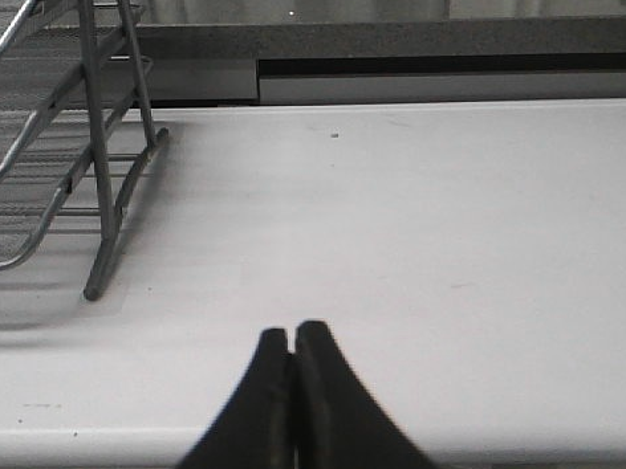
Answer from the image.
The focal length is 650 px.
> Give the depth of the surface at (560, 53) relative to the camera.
71 centimeters.
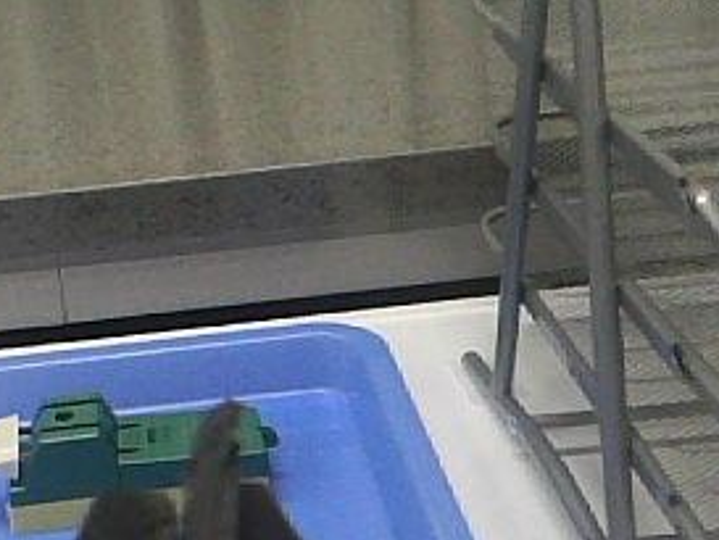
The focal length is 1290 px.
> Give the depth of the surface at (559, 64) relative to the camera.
52 centimeters.
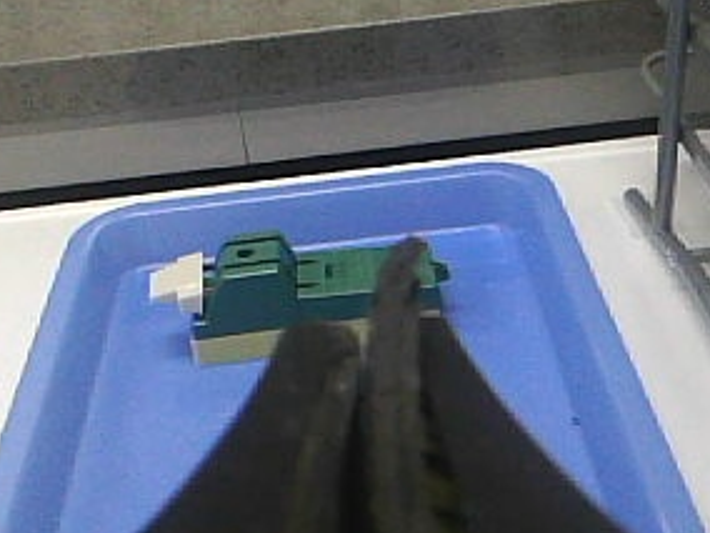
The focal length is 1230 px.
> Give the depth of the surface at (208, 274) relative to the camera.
58 centimeters.
